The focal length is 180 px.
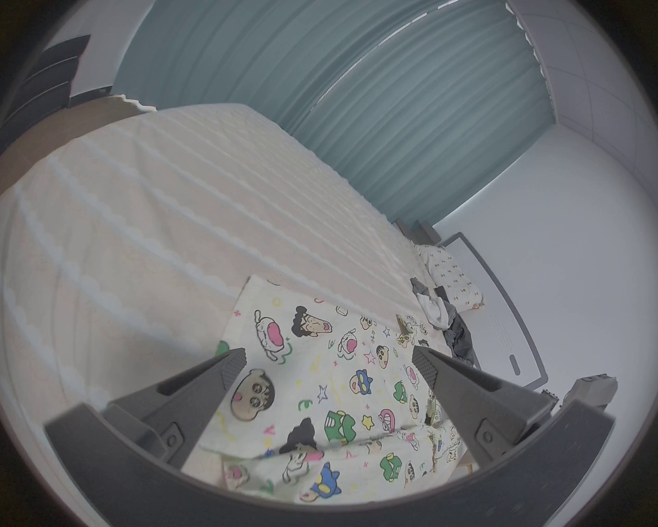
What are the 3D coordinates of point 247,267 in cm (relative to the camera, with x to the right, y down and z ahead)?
(-11.1, 0.6, 23.4)

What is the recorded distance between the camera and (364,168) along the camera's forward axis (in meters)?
1.32

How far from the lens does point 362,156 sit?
4.069ft

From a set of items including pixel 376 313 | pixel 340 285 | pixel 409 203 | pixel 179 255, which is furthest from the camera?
pixel 409 203

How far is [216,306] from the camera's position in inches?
6.83

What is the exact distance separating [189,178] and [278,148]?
498 millimetres

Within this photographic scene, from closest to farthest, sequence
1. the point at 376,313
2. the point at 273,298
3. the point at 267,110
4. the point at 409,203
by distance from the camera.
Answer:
the point at 273,298 < the point at 376,313 < the point at 267,110 < the point at 409,203

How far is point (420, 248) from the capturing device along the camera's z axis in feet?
4.69

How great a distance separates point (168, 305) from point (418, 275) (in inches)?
41.91

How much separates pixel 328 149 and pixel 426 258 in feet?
3.78

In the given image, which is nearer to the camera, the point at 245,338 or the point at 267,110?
the point at 245,338

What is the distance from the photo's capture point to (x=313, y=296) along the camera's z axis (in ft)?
0.96

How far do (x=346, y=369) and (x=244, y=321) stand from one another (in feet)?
0.55

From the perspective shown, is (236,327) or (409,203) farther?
(409,203)

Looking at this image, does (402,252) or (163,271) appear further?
(402,252)

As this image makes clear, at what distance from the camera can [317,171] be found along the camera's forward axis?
772 millimetres

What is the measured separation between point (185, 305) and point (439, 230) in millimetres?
2128

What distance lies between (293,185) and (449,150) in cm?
155.0

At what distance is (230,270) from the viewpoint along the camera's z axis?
0.21 meters

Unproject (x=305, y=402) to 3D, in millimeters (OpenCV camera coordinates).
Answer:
(-25, 159, 170)

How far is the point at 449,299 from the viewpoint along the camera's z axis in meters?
1.07

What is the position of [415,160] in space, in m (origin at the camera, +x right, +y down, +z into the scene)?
(0.743, -0.870, 1.278)

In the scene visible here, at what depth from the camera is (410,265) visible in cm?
93.6
